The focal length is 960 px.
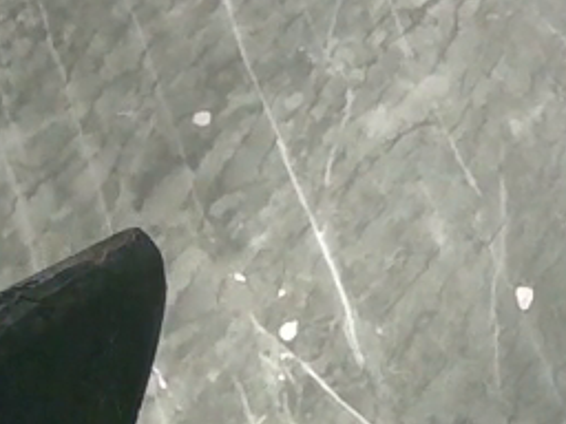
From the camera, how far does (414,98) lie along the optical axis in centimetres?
43.2

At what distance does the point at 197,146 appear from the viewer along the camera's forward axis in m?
0.406

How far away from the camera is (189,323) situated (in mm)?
388

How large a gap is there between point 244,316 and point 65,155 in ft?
0.308

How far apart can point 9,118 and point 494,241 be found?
0.206 meters

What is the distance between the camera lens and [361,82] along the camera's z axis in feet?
1.408

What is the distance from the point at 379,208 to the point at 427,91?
6.2cm

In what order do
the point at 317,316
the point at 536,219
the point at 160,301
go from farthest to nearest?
the point at 536,219 → the point at 317,316 → the point at 160,301

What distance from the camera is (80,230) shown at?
389mm

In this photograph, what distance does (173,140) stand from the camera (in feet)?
1.329

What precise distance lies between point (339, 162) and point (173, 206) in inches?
2.84

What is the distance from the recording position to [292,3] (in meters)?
0.432

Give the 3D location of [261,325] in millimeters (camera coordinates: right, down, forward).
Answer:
(-7, 45, 393)

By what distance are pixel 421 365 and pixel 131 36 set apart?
0.600ft

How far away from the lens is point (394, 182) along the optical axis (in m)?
0.420

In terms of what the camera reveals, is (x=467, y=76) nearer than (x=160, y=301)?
No

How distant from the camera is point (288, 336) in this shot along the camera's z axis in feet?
1.293

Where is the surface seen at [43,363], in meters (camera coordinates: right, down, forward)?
(-0.026, 0.017, 0.117)

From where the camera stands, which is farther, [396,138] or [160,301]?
[396,138]

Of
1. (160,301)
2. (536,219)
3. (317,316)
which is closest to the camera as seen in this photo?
(160,301)

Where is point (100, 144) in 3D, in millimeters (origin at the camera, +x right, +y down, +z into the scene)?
(-70, -27, 399)

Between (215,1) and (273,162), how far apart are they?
7.7 centimetres

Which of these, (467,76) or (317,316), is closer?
(317,316)
